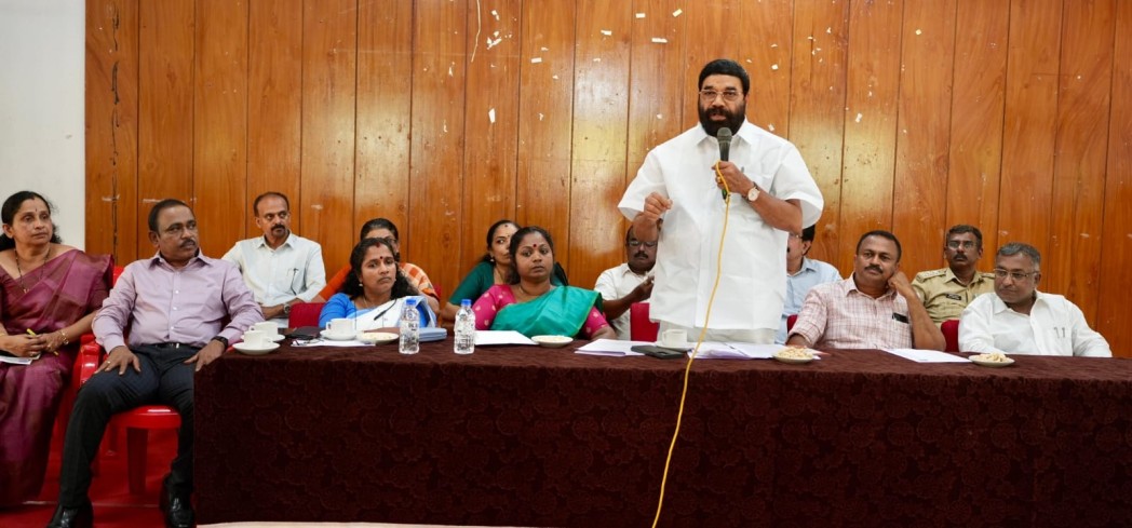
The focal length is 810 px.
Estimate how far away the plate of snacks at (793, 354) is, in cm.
214.8
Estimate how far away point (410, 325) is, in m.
2.24
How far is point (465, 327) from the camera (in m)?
2.25
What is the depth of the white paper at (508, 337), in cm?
243.2
